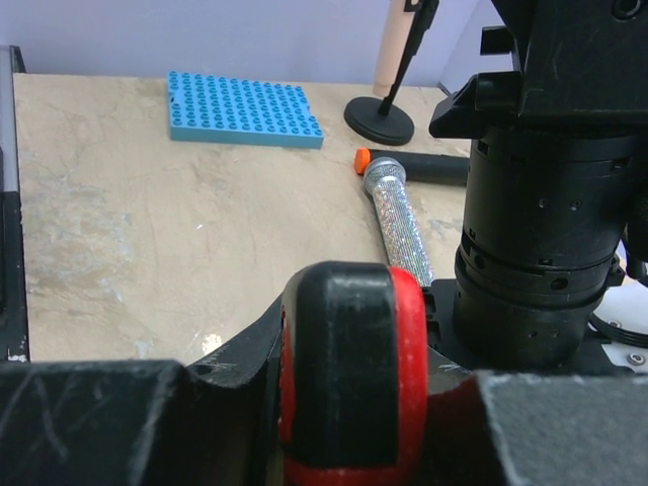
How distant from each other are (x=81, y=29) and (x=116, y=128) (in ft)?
0.568

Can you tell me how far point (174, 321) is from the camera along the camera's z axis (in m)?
0.319

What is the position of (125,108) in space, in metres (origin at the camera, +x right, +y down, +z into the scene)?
(-0.252, -0.171, 0.481)

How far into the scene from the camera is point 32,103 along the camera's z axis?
441 mm

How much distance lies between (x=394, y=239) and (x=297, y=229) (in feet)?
0.338

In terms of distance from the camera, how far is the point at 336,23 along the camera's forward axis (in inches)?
25.57

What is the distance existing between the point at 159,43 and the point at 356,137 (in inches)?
12.22

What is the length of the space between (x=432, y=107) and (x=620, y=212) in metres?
0.664

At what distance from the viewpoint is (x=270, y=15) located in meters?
0.597

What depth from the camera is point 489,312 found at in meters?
0.163

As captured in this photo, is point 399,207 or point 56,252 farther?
point 399,207

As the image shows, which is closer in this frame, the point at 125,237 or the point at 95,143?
the point at 125,237

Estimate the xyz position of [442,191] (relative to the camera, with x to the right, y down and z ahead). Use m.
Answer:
(0.154, -0.079, 0.552)

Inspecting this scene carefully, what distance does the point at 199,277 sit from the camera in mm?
352

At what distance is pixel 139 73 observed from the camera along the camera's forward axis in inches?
22.63

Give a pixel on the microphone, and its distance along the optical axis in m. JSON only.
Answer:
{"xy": [399, 227], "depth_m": 0.420}

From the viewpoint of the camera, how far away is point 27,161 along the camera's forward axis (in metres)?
0.386

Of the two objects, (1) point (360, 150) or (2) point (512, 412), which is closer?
(2) point (512, 412)
